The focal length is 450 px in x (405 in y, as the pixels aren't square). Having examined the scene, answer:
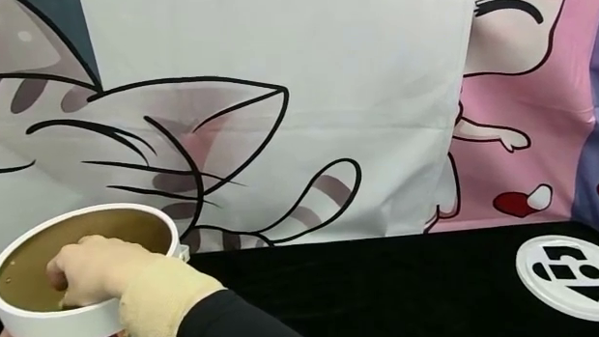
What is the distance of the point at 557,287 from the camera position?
0.686 m

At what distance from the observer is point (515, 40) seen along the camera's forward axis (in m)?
0.586

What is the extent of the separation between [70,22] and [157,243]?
1.085 ft

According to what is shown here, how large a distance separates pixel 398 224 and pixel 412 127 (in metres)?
0.230

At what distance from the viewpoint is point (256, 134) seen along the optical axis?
67.7 centimetres

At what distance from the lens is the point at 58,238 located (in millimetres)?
591

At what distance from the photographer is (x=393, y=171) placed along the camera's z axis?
0.728 m

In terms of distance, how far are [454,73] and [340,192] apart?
0.287 m

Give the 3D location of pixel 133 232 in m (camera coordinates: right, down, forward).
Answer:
(-0.211, 0.089, 0.624)

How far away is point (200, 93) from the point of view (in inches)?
25.12

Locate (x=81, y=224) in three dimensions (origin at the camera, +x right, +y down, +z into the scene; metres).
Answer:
(-0.268, 0.073, 0.605)

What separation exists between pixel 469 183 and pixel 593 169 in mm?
208

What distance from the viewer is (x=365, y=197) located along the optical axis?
2.500 feet

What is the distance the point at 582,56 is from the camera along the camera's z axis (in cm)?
61.1

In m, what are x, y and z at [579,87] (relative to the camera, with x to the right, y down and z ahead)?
(0.418, -0.132, 0.624)

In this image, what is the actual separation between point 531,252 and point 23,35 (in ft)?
2.744

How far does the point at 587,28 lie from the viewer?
594 mm
